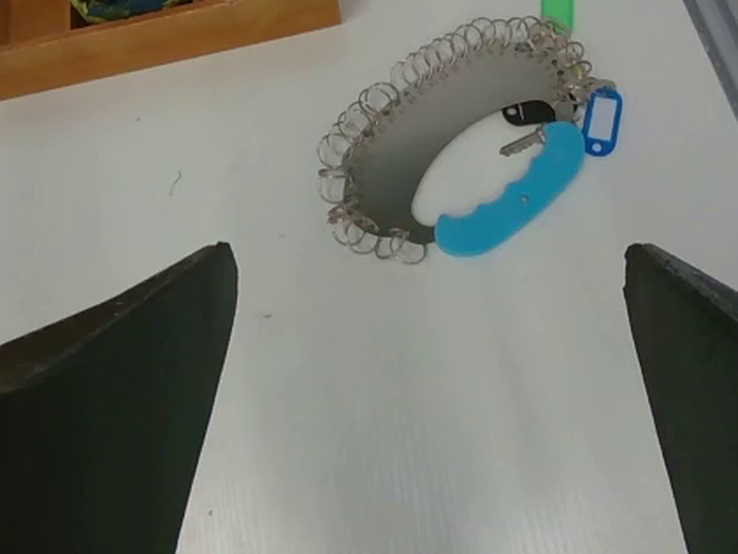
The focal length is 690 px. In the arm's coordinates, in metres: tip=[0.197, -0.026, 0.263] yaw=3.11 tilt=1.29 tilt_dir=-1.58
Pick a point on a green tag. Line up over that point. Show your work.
Green tag: at (557, 2)
Where the gripper would land: (461, 389)
Gap right in the picture ≈ 0.073 m
Gap up in the picture ≈ 0.260 m
Picture right, in the arm's axes = (cos(yaw), sin(yaw)) = (cos(3.11), sin(3.11)) = (-1.000, 0.032)
Picture up, in the arm's axes = (-sin(yaw), cos(yaw)) = (-0.032, -1.000)
Move = gap right * picture right + gap up * picture up = 0.073 * (-1.000, 0.032) + 0.260 * (-0.032, -1.000) = (-0.081, -0.258) m
Goal = tip + move = (0.197, -0.026) + (-0.081, -0.258) = (0.116, -0.284) m
Distance to move = sqrt((-0.081)^2 + (-0.258)^2) = 0.270 m
Lined up before the move (within 0.02 m)? 0.270 >= 0.02, so no
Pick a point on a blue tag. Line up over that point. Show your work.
Blue tag: at (603, 120)
Where the gripper would land: (461, 389)
Gap right in the picture ≈ 0.096 m
Gap up in the picture ≈ 0.167 m
Picture right, in the arm's axes = (cos(yaw), sin(yaw)) = (cos(3.11), sin(3.11)) = (-1.000, 0.032)
Picture up, in the arm's axes = (-sin(yaw), cos(yaw)) = (-0.032, -1.000)
Move = gap right * picture right + gap up * picture up = 0.096 * (-1.000, 0.032) + 0.167 * (-0.032, -1.000) = (-0.101, -0.164) m
Goal = tip + move = (0.197, -0.026) + (-0.101, -0.164) = (0.096, -0.190) m
Distance to move = sqrt((-0.101)^2 + (-0.164)^2) = 0.193 m
Lined up before the move (within 0.02 m)? 0.193 >= 0.02, so no
